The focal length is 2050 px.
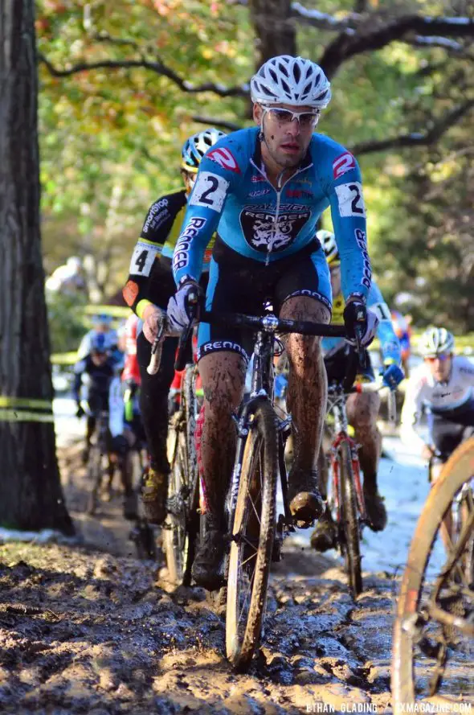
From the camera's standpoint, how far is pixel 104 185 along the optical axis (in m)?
57.7

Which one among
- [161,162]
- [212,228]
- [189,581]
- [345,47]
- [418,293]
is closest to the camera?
[212,228]

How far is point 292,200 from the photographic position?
990 cm

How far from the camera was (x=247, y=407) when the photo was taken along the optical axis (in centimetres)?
907

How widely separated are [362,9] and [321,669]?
2689 centimetres

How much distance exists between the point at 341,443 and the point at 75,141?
28445 millimetres

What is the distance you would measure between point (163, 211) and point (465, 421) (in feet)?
20.3

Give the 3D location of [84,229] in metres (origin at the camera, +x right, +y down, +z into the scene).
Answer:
(-3.44, -2.89, 46.37)

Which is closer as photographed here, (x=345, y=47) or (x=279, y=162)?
(x=279, y=162)

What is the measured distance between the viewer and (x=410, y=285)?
62.9m

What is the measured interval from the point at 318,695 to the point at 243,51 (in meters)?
35.2

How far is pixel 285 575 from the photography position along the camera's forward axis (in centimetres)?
1737

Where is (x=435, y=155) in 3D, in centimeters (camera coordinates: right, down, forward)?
(479, -486, 4944)

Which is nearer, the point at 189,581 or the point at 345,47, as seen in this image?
the point at 189,581

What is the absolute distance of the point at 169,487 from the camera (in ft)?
44.4

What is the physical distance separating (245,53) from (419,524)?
36701 millimetres

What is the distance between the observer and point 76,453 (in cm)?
3534

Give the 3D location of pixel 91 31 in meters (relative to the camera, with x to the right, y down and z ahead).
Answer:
(-2.39, -5.34, 33.69)

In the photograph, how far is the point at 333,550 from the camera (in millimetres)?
20734

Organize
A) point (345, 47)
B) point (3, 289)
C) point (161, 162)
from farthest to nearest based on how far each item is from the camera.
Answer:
1. point (161, 162)
2. point (345, 47)
3. point (3, 289)

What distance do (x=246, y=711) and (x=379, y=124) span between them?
4229 centimetres

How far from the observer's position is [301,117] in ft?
31.4

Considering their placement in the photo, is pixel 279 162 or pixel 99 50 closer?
pixel 279 162
